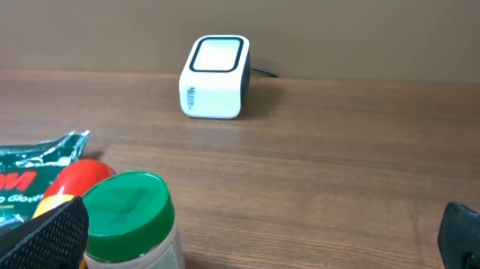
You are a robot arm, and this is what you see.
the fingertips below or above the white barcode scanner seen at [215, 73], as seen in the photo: below
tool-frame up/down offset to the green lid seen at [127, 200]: 92 mm down
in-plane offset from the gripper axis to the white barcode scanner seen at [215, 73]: 70 mm left; 128 mm down
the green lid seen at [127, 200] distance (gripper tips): 167 mm
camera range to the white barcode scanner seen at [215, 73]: 515 mm
